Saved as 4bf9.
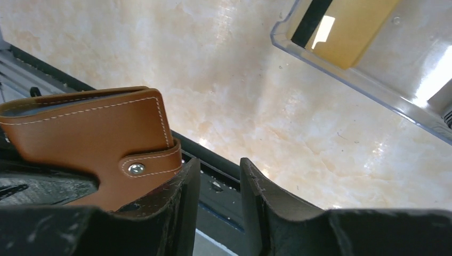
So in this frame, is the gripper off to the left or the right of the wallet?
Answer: Right
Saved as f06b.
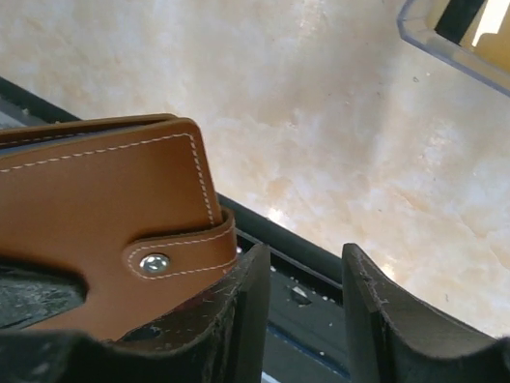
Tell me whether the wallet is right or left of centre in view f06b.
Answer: Left
